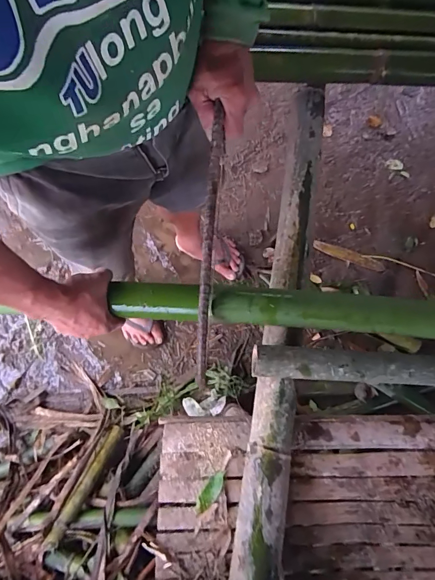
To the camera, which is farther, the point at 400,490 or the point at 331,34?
the point at 331,34

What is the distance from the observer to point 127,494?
0.964m

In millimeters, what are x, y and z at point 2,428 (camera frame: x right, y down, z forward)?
(-643, 414, 1122)

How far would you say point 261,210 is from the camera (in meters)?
1.286

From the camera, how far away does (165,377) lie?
1137mm

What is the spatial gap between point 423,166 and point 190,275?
0.903m

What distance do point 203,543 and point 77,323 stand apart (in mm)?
350

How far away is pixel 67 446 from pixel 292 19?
1.129 m

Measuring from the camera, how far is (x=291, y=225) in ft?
1.999

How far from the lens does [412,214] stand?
4.233ft

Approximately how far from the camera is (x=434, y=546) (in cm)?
52.7

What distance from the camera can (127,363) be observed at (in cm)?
116.1

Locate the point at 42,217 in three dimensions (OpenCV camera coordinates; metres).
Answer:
(-0.244, -0.101, 0.522)

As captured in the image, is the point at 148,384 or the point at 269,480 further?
the point at 148,384

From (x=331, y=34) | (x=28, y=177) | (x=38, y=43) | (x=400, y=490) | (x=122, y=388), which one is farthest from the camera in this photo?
(x=122, y=388)

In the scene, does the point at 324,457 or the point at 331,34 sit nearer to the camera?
the point at 324,457

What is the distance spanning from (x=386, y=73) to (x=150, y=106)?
0.516 m

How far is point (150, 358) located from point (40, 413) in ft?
1.169

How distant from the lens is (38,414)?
1.111 metres

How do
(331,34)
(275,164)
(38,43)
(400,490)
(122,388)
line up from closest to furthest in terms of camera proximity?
(38,43) < (400,490) < (331,34) < (122,388) < (275,164)

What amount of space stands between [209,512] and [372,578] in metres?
0.239

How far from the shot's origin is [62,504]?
0.895 metres

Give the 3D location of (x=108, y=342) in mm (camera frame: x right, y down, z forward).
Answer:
(-342, 166, 1175)
